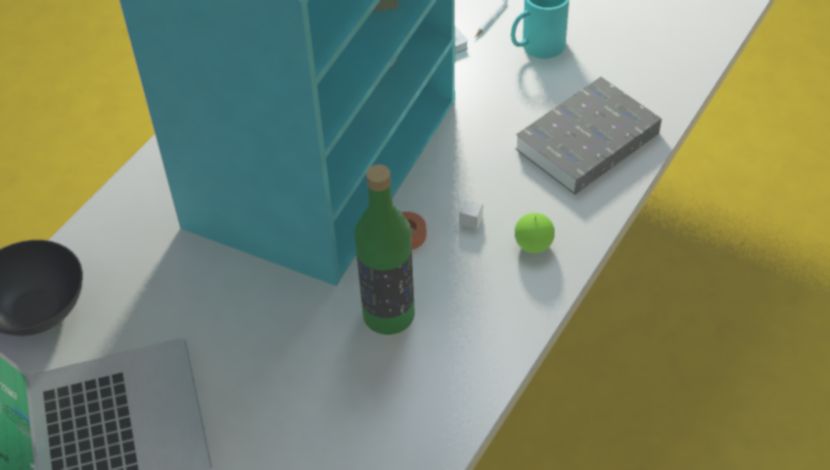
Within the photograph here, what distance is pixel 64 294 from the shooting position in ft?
6.163

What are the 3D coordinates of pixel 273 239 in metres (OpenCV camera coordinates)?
(-0.207, 0.006, 1.865)

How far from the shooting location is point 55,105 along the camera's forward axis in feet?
10.312

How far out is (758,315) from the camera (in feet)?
8.783

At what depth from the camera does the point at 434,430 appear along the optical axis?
1720mm

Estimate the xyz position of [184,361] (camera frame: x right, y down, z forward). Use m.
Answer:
(-0.324, 0.178, 1.789)

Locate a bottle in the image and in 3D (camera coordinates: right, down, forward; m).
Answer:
(385, 258), at (-0.040, 0.032, 1.689)

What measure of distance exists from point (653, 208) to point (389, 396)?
1.288 meters

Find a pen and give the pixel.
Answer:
[490,18]

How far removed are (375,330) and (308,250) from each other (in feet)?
0.497

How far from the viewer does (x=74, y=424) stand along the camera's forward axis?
172.9 centimetres

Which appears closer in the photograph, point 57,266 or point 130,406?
point 130,406

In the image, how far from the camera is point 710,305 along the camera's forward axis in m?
2.698

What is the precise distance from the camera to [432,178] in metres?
2.013

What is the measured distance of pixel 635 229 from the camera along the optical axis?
9.305 ft

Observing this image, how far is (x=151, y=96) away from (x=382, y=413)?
536mm

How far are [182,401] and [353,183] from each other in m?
0.387

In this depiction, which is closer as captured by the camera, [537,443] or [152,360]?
[152,360]

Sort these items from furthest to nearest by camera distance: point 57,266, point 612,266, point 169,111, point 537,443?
point 612,266 → point 537,443 → point 57,266 → point 169,111
